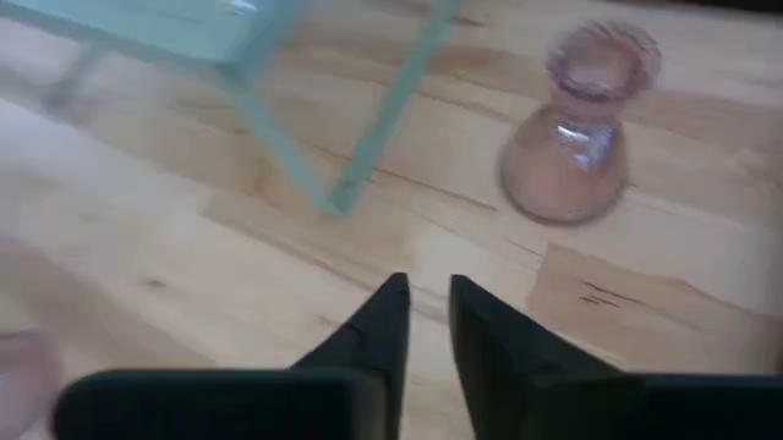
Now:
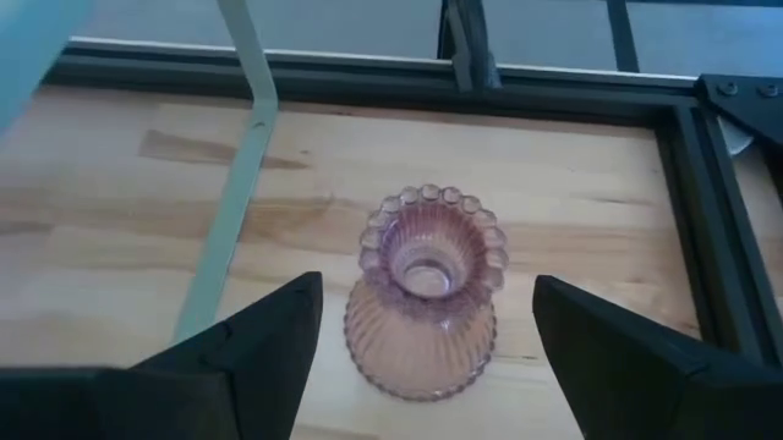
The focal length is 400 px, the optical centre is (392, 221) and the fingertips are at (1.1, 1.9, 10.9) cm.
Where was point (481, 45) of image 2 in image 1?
out of view
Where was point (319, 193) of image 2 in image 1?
[490, 46]
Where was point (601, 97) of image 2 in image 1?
out of view
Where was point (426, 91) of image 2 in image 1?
out of view
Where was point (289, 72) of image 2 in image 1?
out of view
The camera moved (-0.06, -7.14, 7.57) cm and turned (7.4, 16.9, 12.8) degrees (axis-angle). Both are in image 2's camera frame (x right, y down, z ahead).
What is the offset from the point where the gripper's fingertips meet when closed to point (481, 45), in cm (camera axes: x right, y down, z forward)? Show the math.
Same point in image 1: out of view, so can't triangulate
Depth ~ 21.2 cm
Right of the camera = (x - centre x) * depth / focal length = (481 - 392) * 21.2 / 400 = 4.7 cm
Down from the camera = (y - centre y) * depth / focal length = (45 - 221) * 21.2 / 400 = -9.3 cm
Offset = (right, down, depth) - fingertips = (4.7, -9.3, 21.2) - (1.1, 1.9, 10.9) = (3.6, -11.2, 10.3) cm
If I closed now, would that point be between the fingertips? no
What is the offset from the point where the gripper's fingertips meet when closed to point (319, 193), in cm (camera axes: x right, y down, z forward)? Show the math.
Same point in image 1: (490, 46)
Lens distortion: small
Corrected for the turn = (490, 46) rotated by (-7.4, -16.9, -12.8) degrees = (336, 103)
Parallax in y = 103 - 193 = -90 px
Pixels from centre = 103 - 221 = -118 px
Depth = (focal length * move down - pixels from centre * move ahead) / parallax = (400 * (-7.14) - (-118) * 7.57) / (-90) = (-2856 - (-893.26)) / (-90) = -1962.74 / (-90) = 21.8 cm
Right of the camera = (x - centre x) * depth / focal length = (319 - 392) * 21.8 / 400 = -4.0 cm
Down from the camera = (y - centre y) * depth / focal length = (193 - 221) * 21.8 / 400 = -1.5 cm
Offset = (right, down, depth) - fingertips = (-4.0, -1.5, 21.8) - (1.1, 1.9, 10.9) = (-5.1, -3.4, 10.9) cm
If I closed now, would that point be between the fingertips? no
